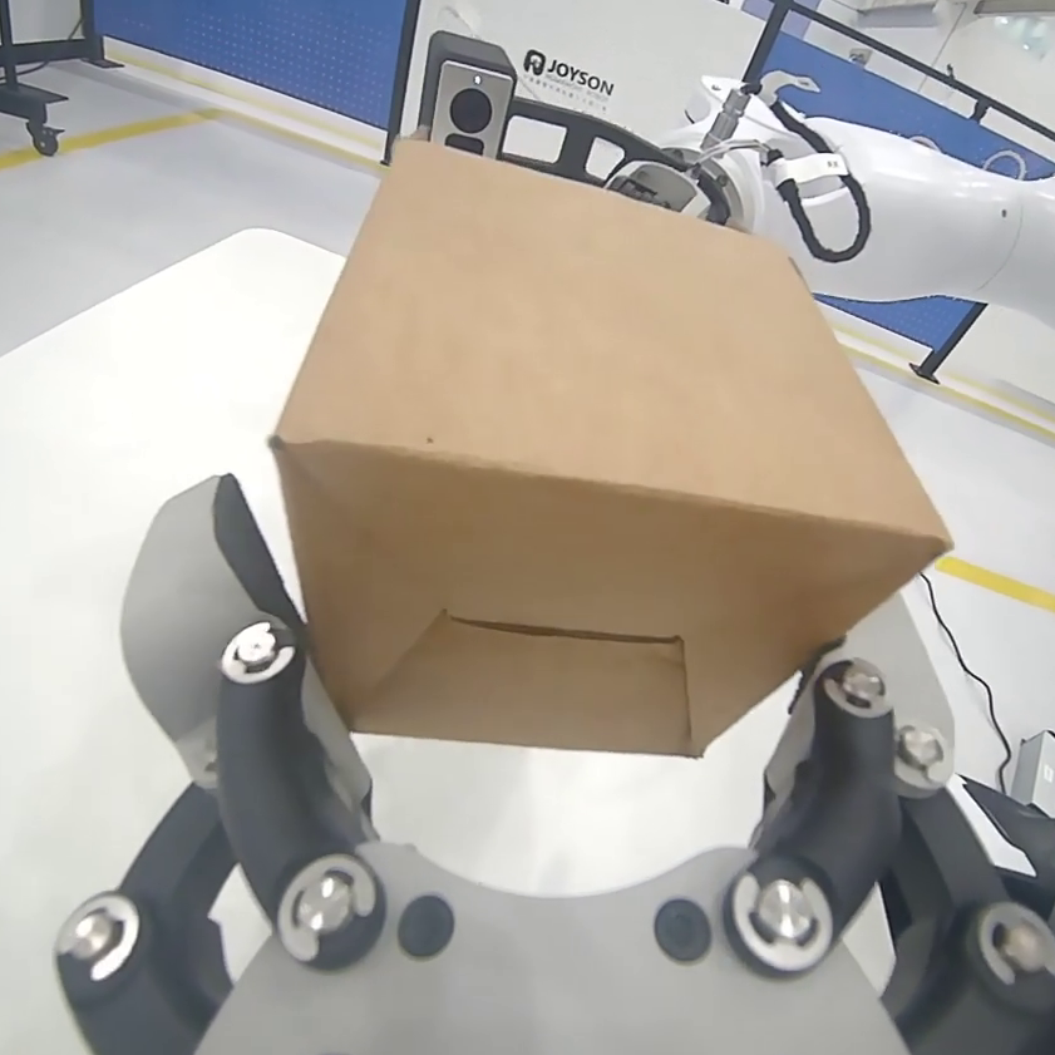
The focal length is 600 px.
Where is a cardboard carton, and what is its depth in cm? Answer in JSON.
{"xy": [590, 473], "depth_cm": 6.9}
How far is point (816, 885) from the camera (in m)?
0.064
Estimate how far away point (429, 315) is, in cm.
8.2
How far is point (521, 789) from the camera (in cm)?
28.6
